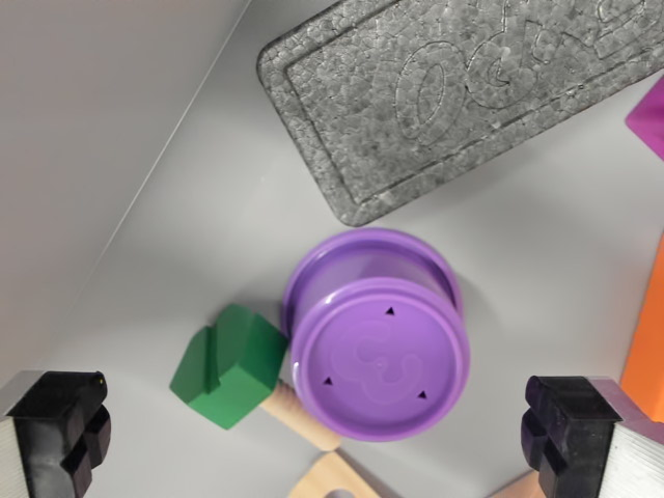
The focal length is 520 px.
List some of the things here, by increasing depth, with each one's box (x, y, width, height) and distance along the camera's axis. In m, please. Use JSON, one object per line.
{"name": "galvanized metal plate", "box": [258, 0, 406, 226], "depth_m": 0.132}
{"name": "purple plastic cup", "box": [282, 229, 188, 212], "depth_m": 0.138}
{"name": "green wooden block", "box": [171, 305, 116, 123], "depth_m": 0.144}
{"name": "light wooden block", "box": [288, 452, 92, 46], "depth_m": 0.183}

